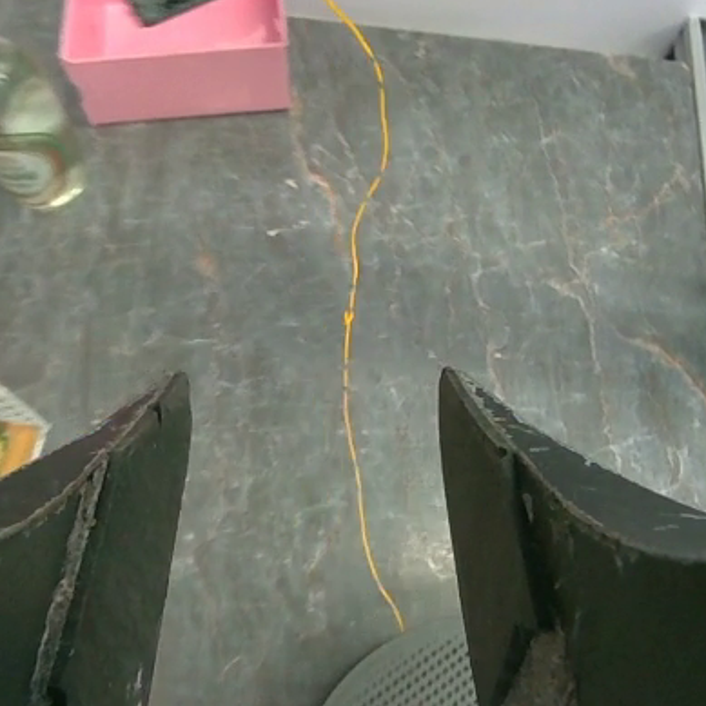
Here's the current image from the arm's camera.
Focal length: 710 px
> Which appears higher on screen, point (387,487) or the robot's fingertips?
The robot's fingertips
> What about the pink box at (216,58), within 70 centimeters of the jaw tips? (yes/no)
Yes
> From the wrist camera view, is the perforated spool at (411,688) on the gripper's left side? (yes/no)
No
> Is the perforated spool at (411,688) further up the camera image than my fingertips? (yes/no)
No
